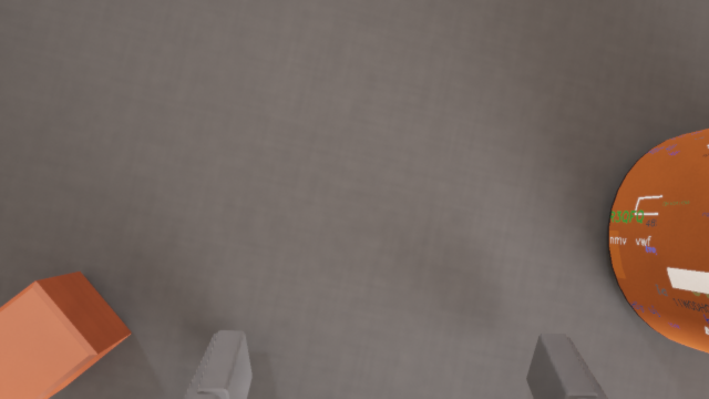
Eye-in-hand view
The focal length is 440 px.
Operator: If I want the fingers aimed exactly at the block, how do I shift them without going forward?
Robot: Shift 8.6 centimetres to the left and 2.1 centimetres up.
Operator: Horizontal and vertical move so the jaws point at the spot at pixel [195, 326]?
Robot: The move is 6.0 centimetres to the left and 0.3 centimetres up.
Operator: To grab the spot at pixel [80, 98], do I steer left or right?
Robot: Left.
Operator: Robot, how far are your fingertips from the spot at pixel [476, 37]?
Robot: I estimate 10.9 centimetres.
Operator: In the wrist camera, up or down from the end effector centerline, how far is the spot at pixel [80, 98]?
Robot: About 6.4 centimetres up.
